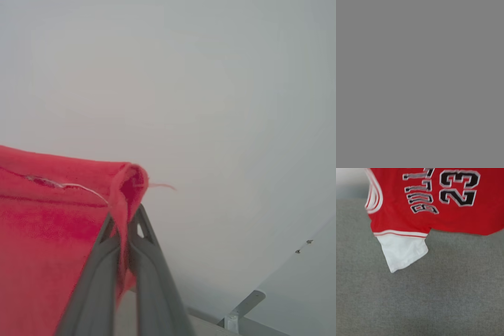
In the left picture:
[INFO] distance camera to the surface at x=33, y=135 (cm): 42
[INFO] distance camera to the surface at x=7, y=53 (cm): 34
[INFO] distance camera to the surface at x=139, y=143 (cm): 41
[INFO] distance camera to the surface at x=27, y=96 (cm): 38
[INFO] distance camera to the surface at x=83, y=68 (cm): 35
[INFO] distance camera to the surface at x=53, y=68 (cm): 35
